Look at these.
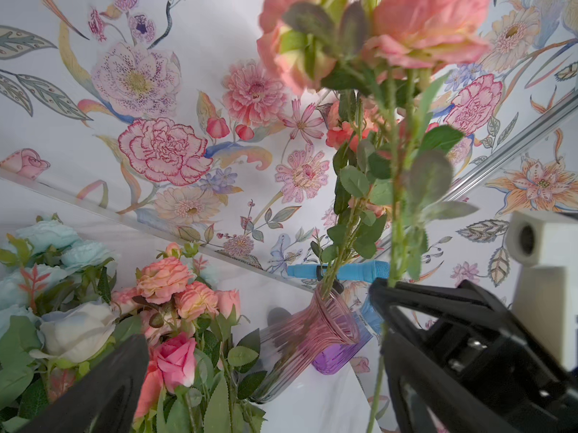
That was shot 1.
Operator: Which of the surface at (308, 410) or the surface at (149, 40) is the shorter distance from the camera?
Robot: the surface at (149, 40)
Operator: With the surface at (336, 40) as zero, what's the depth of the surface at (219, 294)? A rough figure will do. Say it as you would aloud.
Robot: two hundred forty-six millimetres
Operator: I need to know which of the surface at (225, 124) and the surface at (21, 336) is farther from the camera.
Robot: the surface at (225, 124)
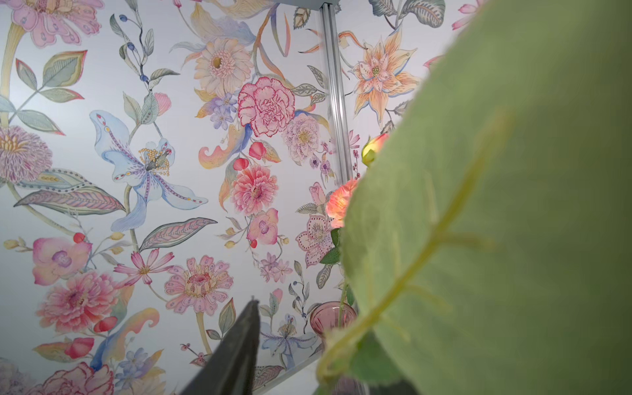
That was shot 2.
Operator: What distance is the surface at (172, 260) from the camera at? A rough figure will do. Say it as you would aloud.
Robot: five hundred twenty-two millimetres
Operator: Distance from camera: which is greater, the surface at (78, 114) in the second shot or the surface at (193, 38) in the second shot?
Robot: the surface at (193, 38) in the second shot
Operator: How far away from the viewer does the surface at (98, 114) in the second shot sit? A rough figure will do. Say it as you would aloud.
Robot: four hundred forty-four millimetres
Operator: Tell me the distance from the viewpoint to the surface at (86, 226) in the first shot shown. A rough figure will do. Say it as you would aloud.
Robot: three hundred seventy-seven millimetres
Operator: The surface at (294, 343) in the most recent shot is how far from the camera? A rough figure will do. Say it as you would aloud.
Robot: six hundred sixty-two millimetres
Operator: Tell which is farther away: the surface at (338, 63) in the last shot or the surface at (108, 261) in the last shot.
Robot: the surface at (338, 63) in the last shot
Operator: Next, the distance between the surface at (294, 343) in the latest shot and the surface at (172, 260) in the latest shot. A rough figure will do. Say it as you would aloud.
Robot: four hundred fourteen millimetres
